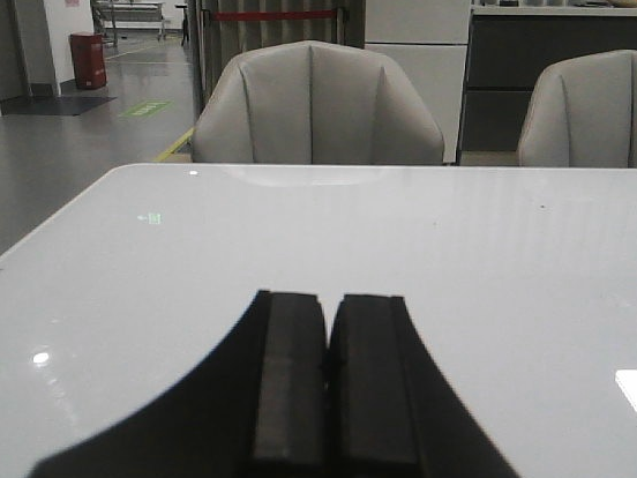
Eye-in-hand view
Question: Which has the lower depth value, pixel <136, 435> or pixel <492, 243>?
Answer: Pixel <136, 435>

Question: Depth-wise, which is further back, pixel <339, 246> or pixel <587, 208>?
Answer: Pixel <587, 208>

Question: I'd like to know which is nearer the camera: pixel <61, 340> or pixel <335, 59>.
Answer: Pixel <61, 340>

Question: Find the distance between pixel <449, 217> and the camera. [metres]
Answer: 0.709 m

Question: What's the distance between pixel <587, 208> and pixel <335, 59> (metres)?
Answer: 0.631 m

